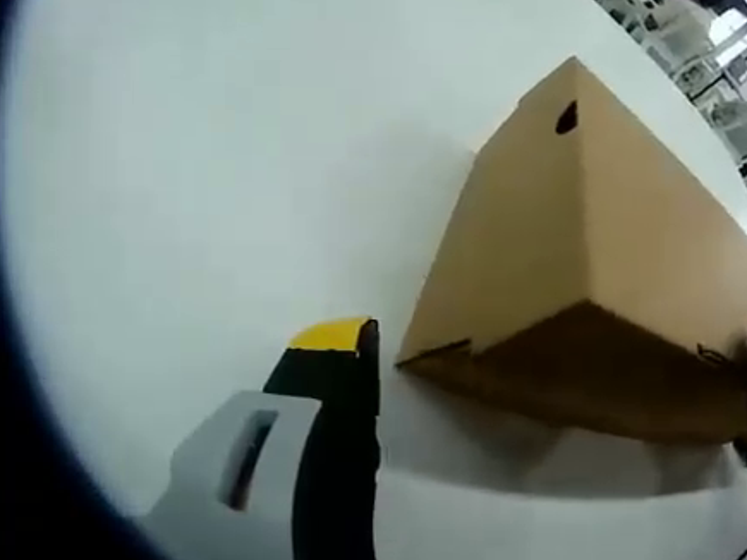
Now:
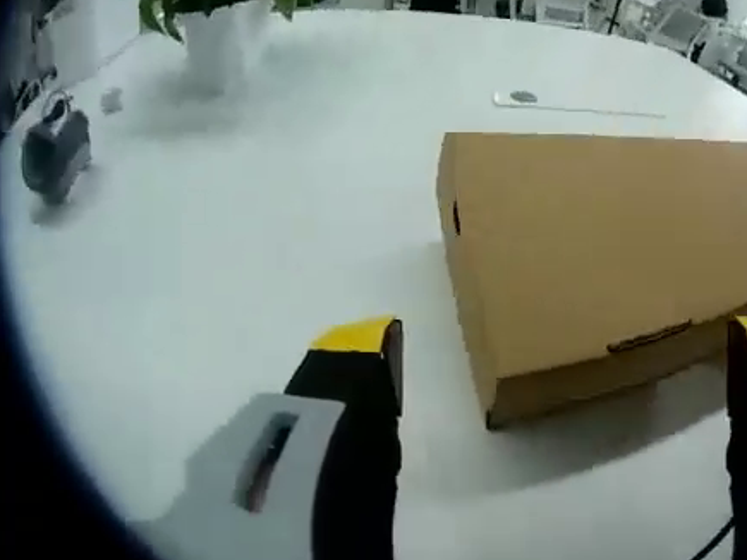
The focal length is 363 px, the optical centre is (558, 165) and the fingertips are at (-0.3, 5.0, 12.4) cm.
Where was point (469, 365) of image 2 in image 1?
[426, 288]
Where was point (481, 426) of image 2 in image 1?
[393, 360]
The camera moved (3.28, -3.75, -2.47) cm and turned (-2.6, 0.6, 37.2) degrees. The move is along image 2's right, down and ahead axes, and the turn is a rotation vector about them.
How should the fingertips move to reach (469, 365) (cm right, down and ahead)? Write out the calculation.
Same point in image 1: (426, 288)
Lens distortion: too large to triangulate
Estimated depth ≈ 18.0 cm
Right of the camera ≈ -5.1 cm
Down from the camera ≈ 11.4 cm
Offset = (right, down, depth) − fingertips = (-5.1, 11.4, 18.0) − (-0.3, 5.0, 12.4) = (-4.8, 6.4, 5.6) cm
Would the fingertips close on that exact spot? no
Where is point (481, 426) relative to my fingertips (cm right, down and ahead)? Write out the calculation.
Same point in image 1: (393, 360)
Lens distortion: too large to triangulate
Estimated depth ≈ 15.3 cm
Right of the camera ≈ -4.1 cm
Down from the camera ≈ 13.9 cm
Offset = (right, down, depth) − fingertips = (-4.1, 13.9, 15.3) − (-0.3, 5.0, 12.4) = (-3.8, 8.9, 2.9) cm
Would the fingertips close on that exact spot? no
